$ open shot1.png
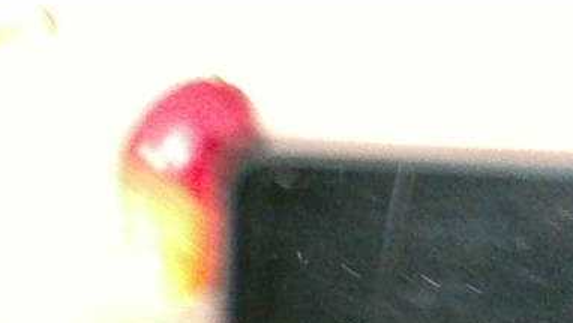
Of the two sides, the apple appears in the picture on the left.
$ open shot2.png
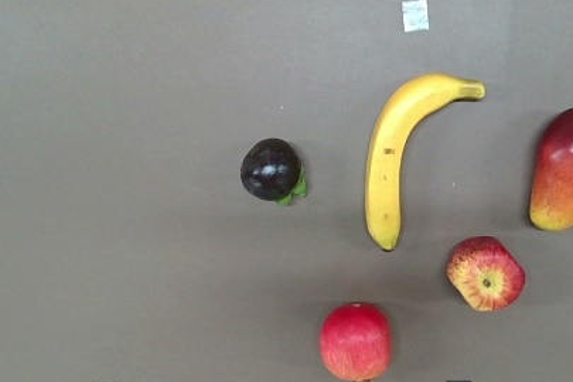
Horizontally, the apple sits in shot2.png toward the right.
